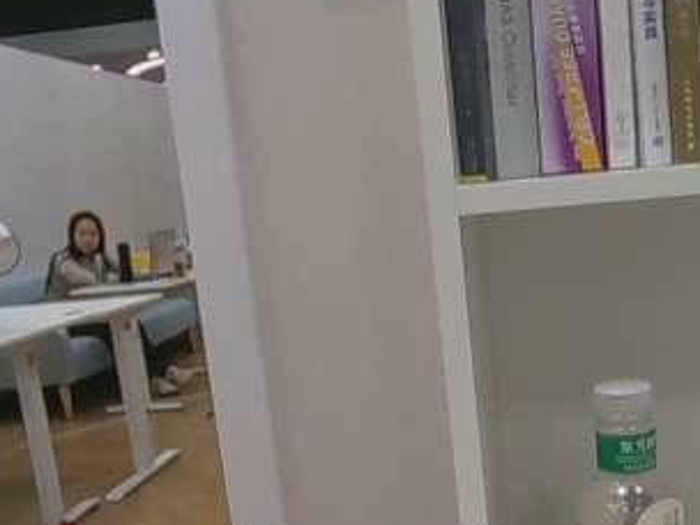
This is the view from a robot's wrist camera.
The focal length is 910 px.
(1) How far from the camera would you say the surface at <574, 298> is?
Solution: 78.2 centimetres.
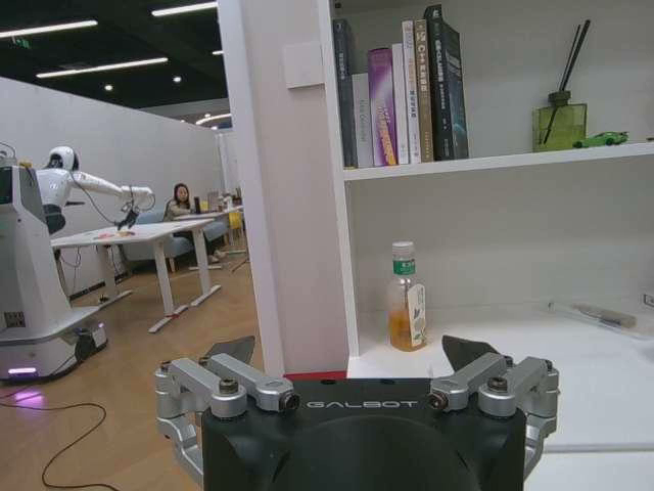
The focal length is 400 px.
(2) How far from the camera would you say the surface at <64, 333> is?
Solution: 255.5 centimetres.
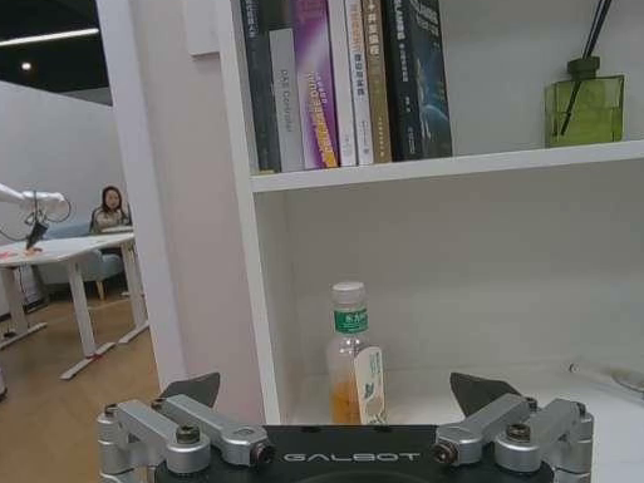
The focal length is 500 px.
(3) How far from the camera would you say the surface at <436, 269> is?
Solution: 79.7 centimetres.
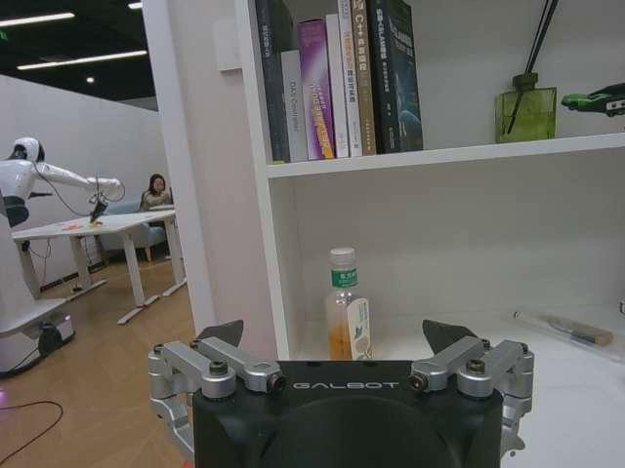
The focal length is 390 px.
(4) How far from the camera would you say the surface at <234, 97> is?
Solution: 76.9 centimetres.
